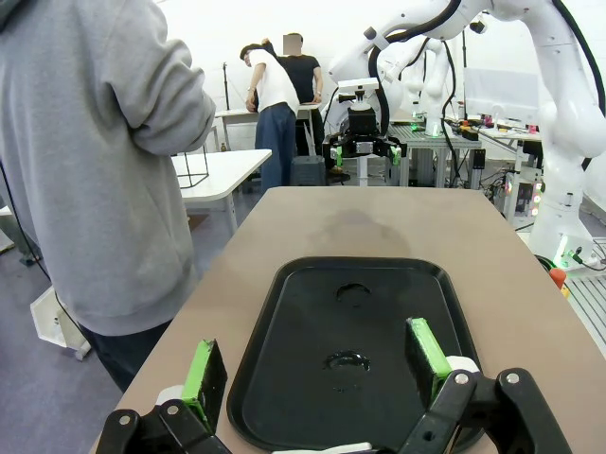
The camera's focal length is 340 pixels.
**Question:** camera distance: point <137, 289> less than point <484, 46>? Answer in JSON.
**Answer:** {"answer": true}

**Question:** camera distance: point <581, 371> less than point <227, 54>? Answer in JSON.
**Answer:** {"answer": true}

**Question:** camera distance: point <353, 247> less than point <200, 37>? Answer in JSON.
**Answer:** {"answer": true}

